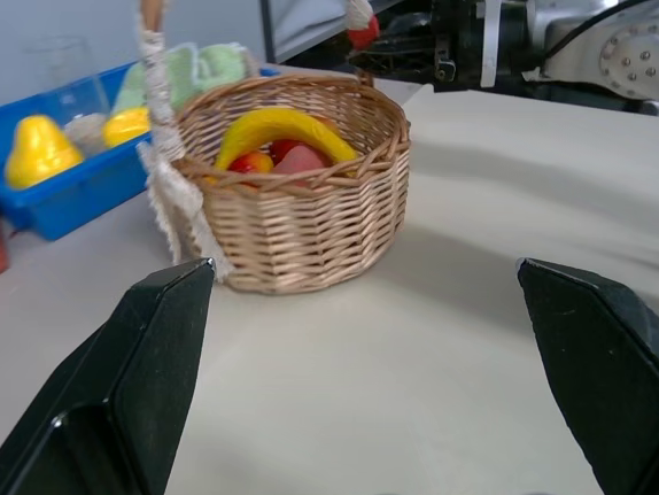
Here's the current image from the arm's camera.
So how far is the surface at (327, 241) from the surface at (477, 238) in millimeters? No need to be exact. My estimate is 151mm.
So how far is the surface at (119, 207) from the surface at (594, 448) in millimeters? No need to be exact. My estimate is 486mm.
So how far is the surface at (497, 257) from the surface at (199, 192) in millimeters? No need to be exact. My estimate is 244mm.
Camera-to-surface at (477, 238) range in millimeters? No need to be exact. Maybe 402mm.
